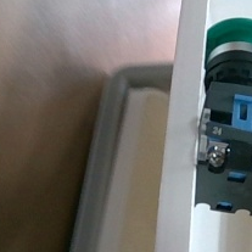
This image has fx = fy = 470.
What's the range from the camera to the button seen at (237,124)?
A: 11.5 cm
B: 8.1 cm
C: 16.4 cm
C
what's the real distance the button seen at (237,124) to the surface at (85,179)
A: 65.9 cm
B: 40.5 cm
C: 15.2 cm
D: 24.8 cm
C
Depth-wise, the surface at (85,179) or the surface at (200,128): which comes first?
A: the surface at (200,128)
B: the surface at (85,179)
A
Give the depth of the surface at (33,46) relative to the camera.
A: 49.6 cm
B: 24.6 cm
B
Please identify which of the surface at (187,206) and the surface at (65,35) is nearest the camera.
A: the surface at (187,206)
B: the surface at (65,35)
A
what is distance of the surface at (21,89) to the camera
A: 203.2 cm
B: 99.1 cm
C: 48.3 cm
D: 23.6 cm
D
